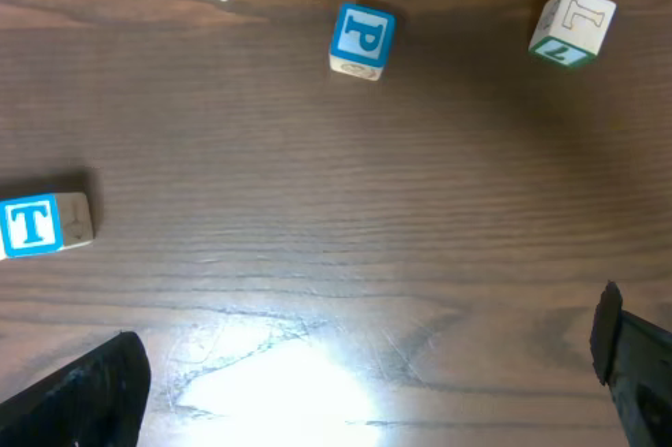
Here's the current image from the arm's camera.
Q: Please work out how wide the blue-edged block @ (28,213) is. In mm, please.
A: 29 millimetres
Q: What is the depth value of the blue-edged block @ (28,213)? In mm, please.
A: 229 millimetres
